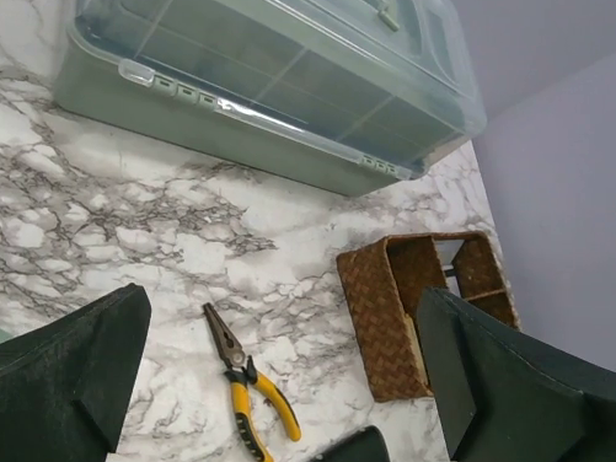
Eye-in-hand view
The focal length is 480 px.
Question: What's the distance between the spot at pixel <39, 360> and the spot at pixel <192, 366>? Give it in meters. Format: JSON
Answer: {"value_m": 0.368}

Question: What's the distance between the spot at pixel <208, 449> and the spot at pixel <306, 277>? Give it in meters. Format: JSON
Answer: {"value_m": 0.222}

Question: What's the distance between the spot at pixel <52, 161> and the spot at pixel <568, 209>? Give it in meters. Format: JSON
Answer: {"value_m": 0.838}

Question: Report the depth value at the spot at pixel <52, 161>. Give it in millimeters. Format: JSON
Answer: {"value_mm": 420}

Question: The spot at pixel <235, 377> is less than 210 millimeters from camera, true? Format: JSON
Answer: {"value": false}

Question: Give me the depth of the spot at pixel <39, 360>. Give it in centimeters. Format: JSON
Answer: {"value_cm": 9.0}

